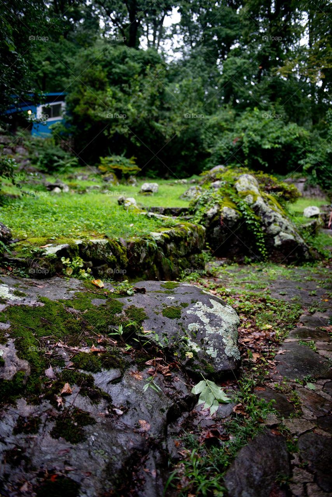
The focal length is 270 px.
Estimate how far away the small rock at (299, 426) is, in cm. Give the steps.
Edge pixels: (285, 426), (315, 426)
True span ≈ 24.8 cm
Span in the image = 315 − 285 = 30 px
Depth = focal length × true span / span in the image = 270 × 24.8 / 30 = 223.2 cm
